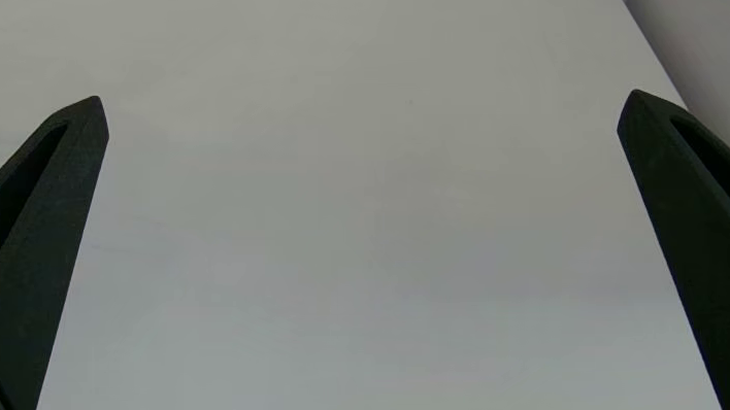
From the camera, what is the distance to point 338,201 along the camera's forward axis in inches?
16.30

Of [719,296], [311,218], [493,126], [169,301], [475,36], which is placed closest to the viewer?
[719,296]

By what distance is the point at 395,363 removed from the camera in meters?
0.339

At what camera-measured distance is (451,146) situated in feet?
1.515

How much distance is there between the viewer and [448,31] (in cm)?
56.9

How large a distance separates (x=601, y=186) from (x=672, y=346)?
0.117 meters

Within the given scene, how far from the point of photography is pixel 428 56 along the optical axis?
1.771 ft

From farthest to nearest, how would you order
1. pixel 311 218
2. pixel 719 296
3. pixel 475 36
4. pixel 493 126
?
pixel 475 36 → pixel 493 126 → pixel 311 218 → pixel 719 296

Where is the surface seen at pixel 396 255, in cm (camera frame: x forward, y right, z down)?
(38.7, 1.7, 2.8)

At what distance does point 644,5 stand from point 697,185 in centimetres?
63.0

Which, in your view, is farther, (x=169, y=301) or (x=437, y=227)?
(x=437, y=227)

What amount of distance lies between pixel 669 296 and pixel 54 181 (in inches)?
14.46

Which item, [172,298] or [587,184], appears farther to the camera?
[587,184]

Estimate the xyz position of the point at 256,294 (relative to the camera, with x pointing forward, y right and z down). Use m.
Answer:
(0.358, -0.059, 0.047)

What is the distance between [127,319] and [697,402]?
281 mm

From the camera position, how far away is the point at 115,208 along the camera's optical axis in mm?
390

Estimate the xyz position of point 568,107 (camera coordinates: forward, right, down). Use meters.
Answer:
(0.506, 0.149, -0.073)

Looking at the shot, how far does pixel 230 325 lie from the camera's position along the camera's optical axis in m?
0.343

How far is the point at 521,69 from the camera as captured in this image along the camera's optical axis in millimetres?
537

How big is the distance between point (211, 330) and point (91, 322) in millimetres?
62

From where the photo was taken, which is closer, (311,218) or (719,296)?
(719,296)

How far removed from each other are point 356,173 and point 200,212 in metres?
0.103

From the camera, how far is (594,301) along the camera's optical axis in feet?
1.246
